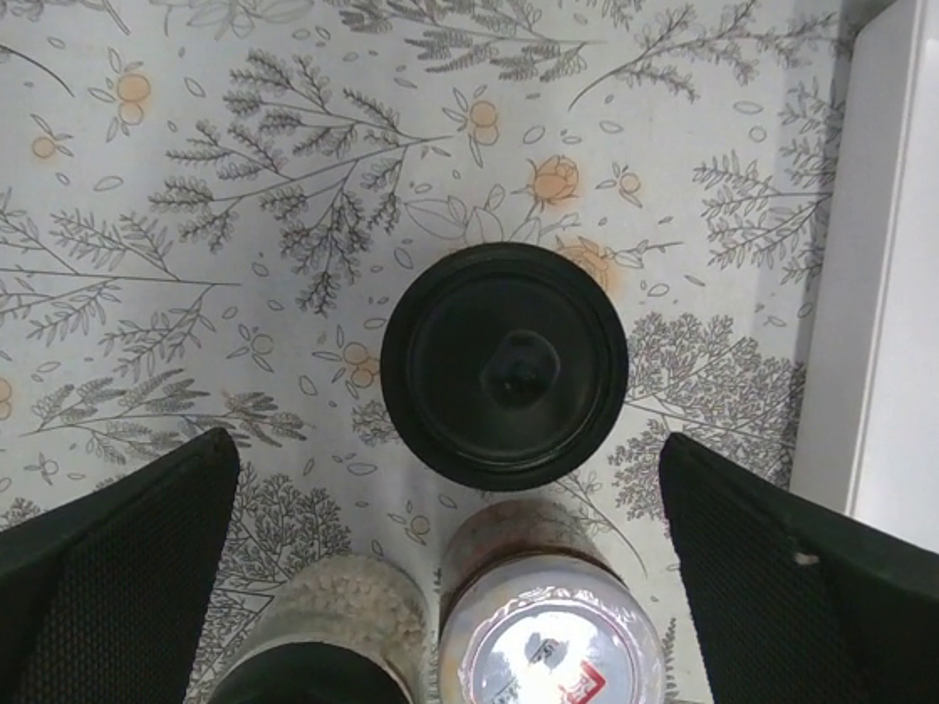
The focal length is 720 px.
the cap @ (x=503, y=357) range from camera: 17cm
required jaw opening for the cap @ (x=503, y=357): 6cm
